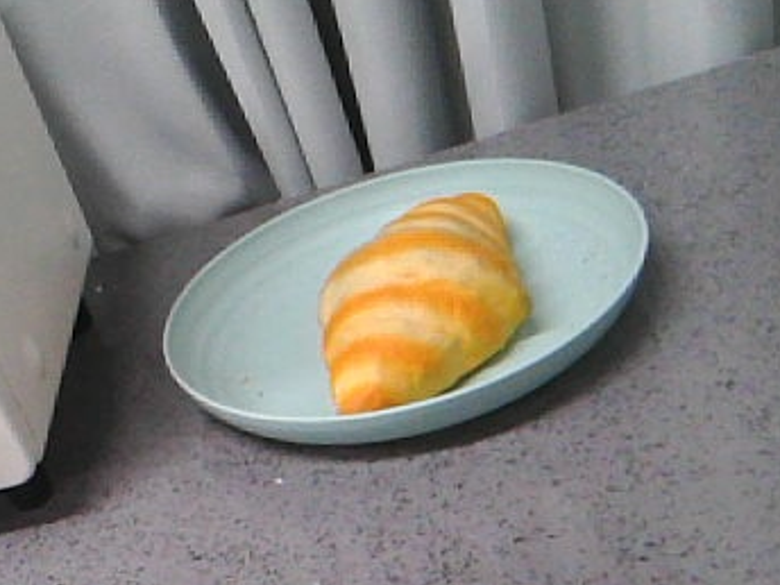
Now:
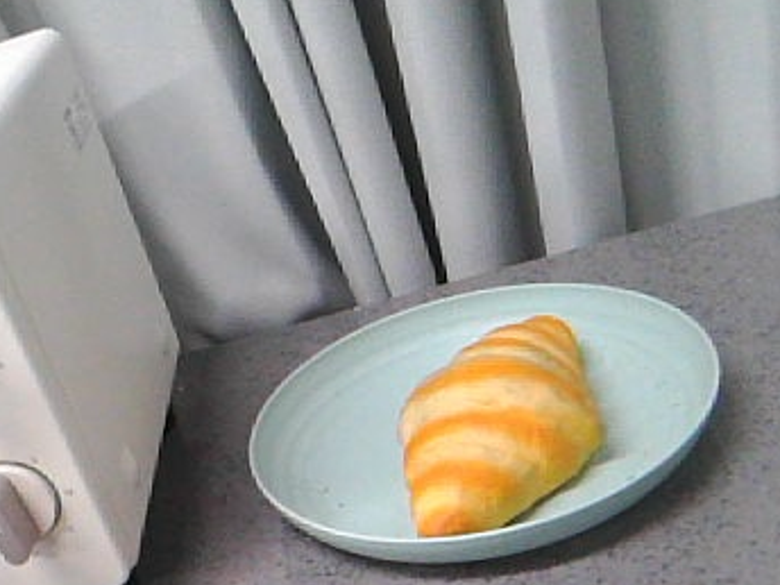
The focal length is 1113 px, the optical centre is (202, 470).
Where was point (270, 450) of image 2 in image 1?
[187, 340]
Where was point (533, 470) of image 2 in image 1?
[456, 344]
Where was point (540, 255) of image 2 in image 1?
[469, 140]
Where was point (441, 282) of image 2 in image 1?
[367, 171]
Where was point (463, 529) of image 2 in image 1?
[384, 404]
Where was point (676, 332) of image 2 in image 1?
[605, 202]
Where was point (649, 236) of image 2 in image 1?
[579, 116]
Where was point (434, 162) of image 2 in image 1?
[356, 42]
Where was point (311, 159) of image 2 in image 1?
[227, 41]
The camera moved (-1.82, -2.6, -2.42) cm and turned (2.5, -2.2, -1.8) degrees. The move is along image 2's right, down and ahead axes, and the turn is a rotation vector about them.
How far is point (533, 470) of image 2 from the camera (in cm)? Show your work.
Same point in image 1: (456, 344)
Lens distortion: small
Corrected for the turn = (456, 344) rotated by (-2.5, 2.2, 1.8) degrees = (503, 401)
Shift in y = 401 - 470 = -69 px
Pixels from centre = 401 - 470 = -69 px
Depth = (focal length * move down - pixels from centre * move ahead) / shift = (1113 * (-2.6) - (-69) * (-2.42)) / (-69) = (-2893.8 - 166.98) / (-69) = -3060.78 / (-69) = 44.4 cm
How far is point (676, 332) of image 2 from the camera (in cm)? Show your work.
Same point in image 1: (605, 202)
Lens distortion: small
Corrected for the turn = (605, 202) rotated by (-2.5, 2.2, 1.8) degrees = (658, 263)
Shift in y = 263 - 332 = -69 px
Pixels from centre = 263 - 470 = -207 px
Depth = (focal length * move down - pixels from centre * move ahead) / shift = (1113 * (-2.6) - (-207) * (-2.42)) / (-69) = (-2893.8 - 500.94) / (-69) = -3394.74 / (-69) = 49.2 cm
